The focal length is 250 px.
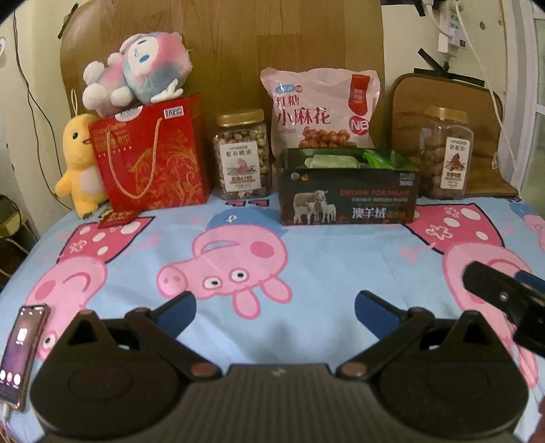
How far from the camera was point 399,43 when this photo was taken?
0.376 meters

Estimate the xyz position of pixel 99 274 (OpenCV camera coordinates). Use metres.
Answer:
(-0.243, 0.055, 0.279)

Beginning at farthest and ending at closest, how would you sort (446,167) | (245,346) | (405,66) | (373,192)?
(405,66), (446,167), (373,192), (245,346)

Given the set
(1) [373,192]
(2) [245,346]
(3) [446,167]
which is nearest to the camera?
(2) [245,346]

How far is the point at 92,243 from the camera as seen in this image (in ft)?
1.136

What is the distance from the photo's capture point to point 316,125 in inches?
16.33

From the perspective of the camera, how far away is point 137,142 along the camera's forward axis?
1.182 feet

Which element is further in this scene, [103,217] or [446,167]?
[103,217]

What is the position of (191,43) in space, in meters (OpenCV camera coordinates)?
(-0.174, -0.380, 0.376)

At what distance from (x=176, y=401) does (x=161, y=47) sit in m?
0.472

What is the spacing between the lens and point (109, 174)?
0.385 meters

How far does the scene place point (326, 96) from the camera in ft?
1.337

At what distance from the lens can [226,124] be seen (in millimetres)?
379

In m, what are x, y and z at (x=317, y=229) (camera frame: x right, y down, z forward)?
(0.052, -0.007, 0.341)

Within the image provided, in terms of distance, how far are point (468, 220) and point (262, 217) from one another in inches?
13.39

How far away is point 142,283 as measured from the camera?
26.7cm

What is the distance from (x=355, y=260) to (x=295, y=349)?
0.131m

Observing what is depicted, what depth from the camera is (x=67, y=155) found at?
0.357 meters

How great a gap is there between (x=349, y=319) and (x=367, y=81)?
0.442 m

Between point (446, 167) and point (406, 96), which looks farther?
point (406, 96)

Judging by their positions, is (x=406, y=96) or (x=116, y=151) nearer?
(x=116, y=151)

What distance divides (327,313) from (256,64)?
0.452m

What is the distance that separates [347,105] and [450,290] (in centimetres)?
36.1
